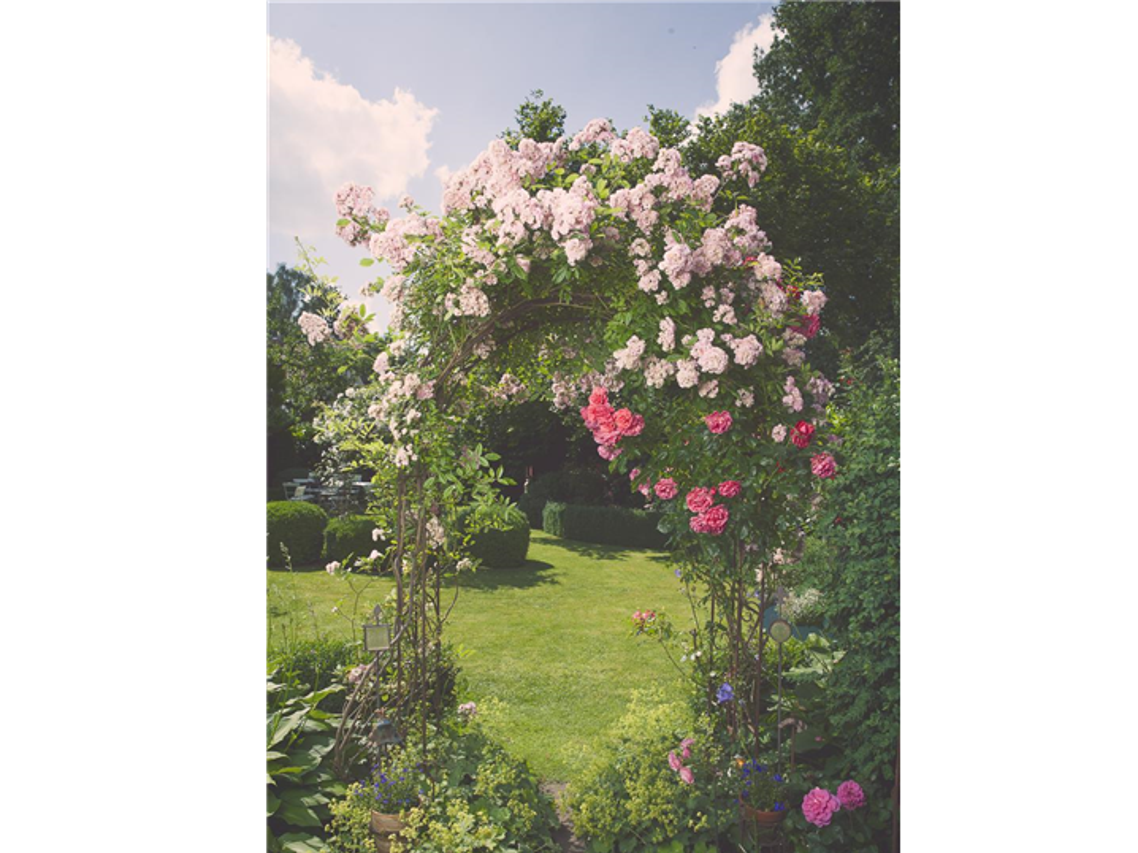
Operator: distance camera the leafy shrub at [859, 571]
Measure in m. Answer in a sentence.
Robot: I'd say 3.03 metres.
Operator: What's the rose-covered garden arch's width in m? Tell me briefly.
Robot: 2.20 metres wide.
Operator: Depth of the rose-covered garden arch from the viewer in m? Answer in a sentence.
Robot: It's 3.32 metres away.
Operator: How far is the leafy shrub at [859, 571] to the rose-covered garden arch at [606, 352] in m? Tell me briefly.
Robot: roughly 1.28 metres
